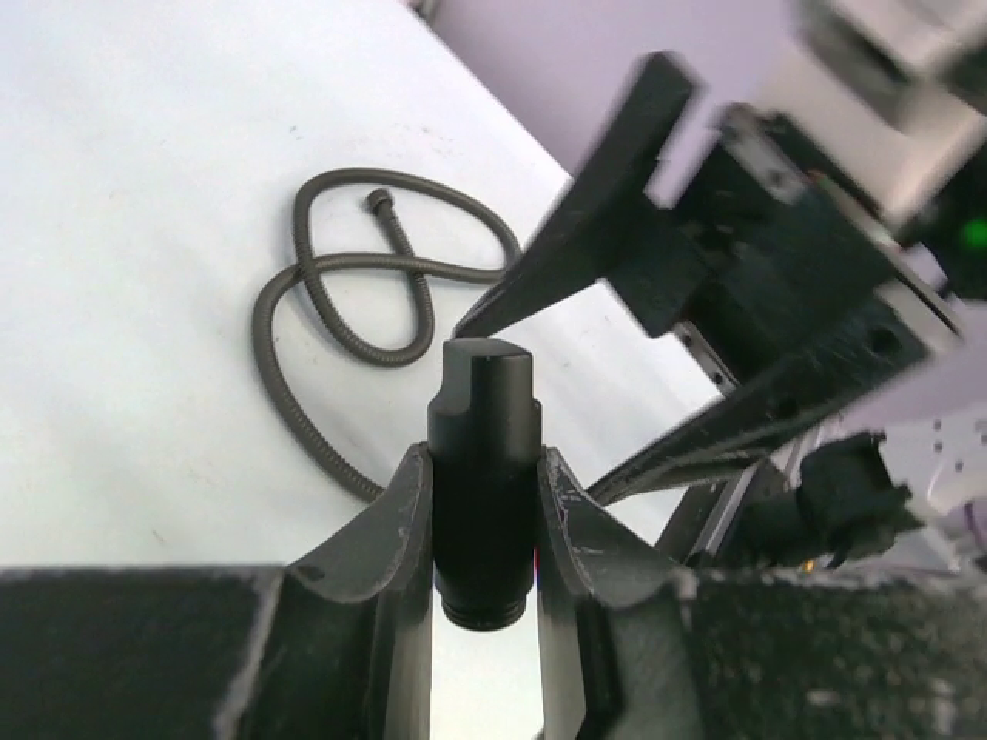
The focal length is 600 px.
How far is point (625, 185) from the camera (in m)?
0.22
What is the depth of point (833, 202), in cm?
17.8
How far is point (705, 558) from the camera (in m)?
0.52
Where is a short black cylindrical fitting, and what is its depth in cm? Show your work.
Pixel: (485, 412)
Edge pixels: (484, 339), (484, 629)
Apparent size = 629 - 339 = 290 px
Actual size: about 6.5 cm
Distance from the camera = focal length * actual size / apparent size = 600 * 6.5 / 290 = 13.4 cm
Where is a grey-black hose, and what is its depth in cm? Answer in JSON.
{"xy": [306, 270], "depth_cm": 44.4}
